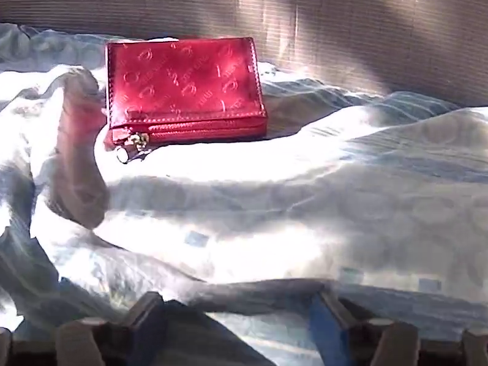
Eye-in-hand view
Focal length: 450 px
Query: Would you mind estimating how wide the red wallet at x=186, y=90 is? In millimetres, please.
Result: Looks like 90 millimetres.
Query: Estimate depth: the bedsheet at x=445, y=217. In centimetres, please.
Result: About 19.7 centimetres.
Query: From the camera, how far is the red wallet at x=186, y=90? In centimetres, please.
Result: 25.5 centimetres.
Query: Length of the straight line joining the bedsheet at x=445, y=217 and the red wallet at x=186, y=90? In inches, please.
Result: Close to 6.2 inches.
